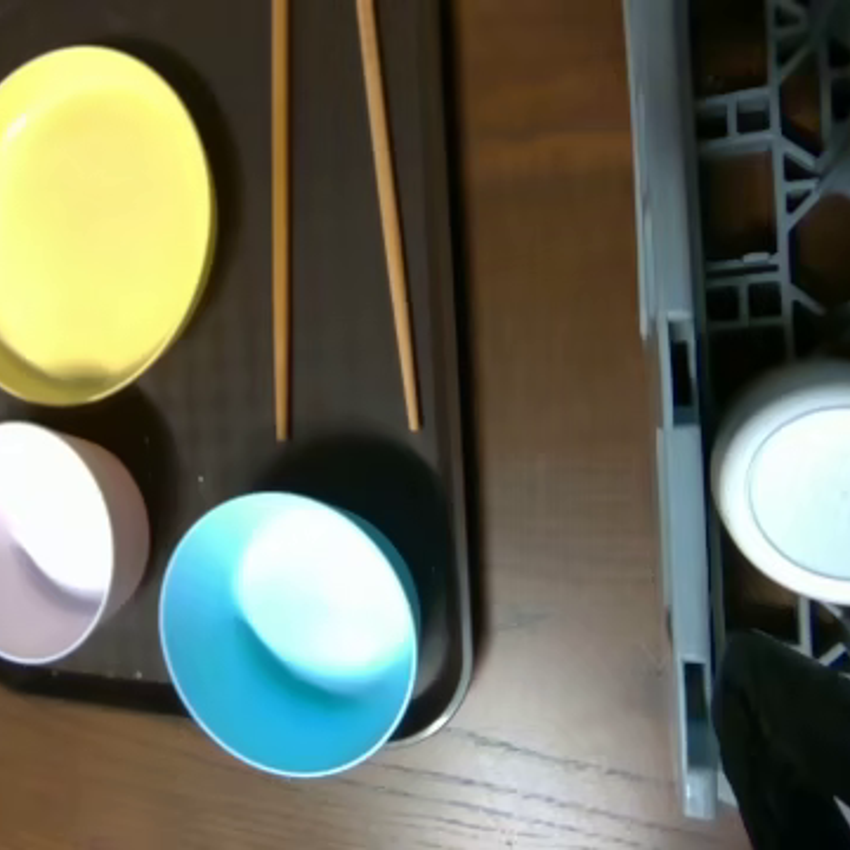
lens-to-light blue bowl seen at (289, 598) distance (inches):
14
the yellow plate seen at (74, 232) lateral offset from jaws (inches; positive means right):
-5
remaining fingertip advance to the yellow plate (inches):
14
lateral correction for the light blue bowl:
left
